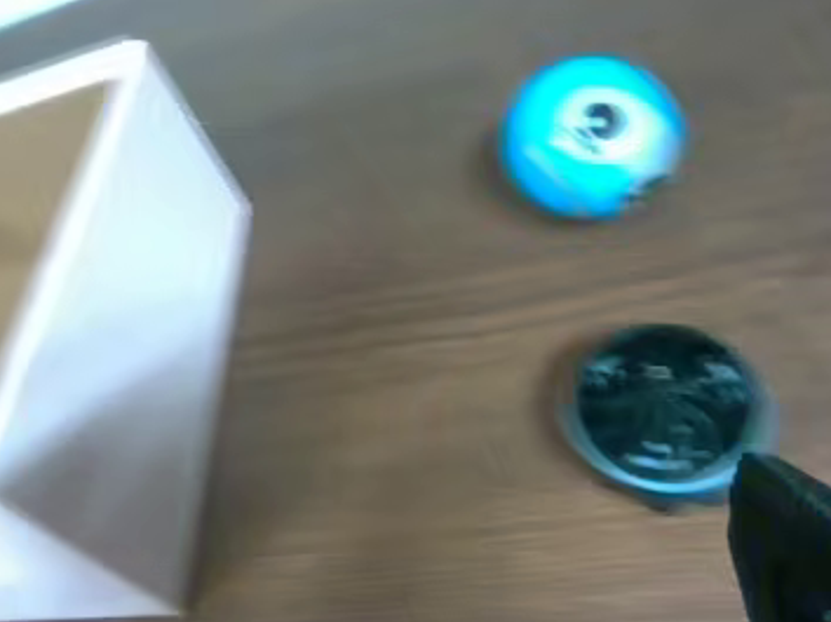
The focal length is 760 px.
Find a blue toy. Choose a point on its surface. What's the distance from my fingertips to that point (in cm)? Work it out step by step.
Where the fingertips would meet: at (320, 502), depth ≈ 9.5 cm
Blue toy: at (592, 132), depth ≈ 25.5 cm
Forward = object depth - fingertip depth = 25.5 - 9.5 = 16.0 cm
Right of the fingertips ≈ 9.1 cm
Down from the fingertips ≈ -6.5 cm
Total distance = sqrt(forward^2 + right^2 + down^2) = sqrt(16.0^2 + 9.1^2 + (-6.5)^2) = 19.5 cm
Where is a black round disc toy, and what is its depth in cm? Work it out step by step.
Location: (665, 404)
Edges: (604, 474), (728, 349)
Apparent span = sqrt((728 - 604)^2 + (474 - 349)^2) = 176 px
True span ≈ 5.1 cm
Depth = focal length * true span / apparent span = 760 * 5.1 / 176 = 22.0 cm
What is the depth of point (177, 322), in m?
0.30
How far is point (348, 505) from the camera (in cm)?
25.4
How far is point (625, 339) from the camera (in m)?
0.23
